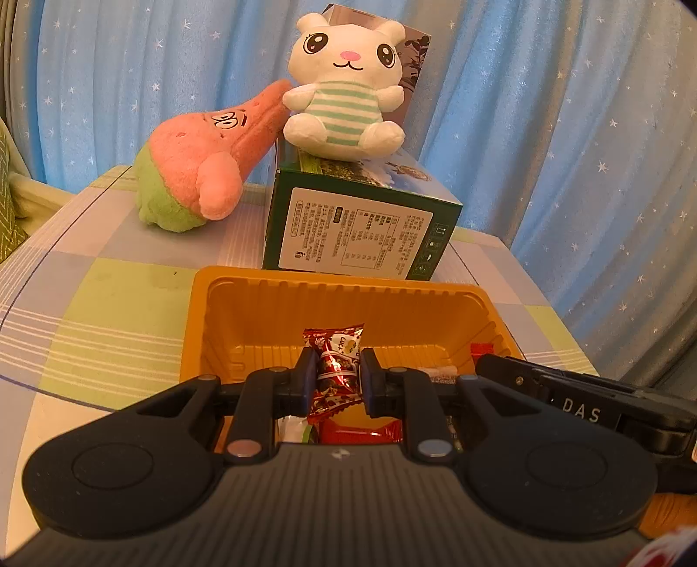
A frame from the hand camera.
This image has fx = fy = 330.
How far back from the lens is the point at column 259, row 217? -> 44.6 cm
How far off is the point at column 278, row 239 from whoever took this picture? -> 32.4 cm
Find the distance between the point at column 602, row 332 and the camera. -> 81.3 cm
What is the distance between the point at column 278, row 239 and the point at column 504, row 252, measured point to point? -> 47.3 cm
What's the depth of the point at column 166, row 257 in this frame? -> 33.2 cm
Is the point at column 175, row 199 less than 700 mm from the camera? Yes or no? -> yes
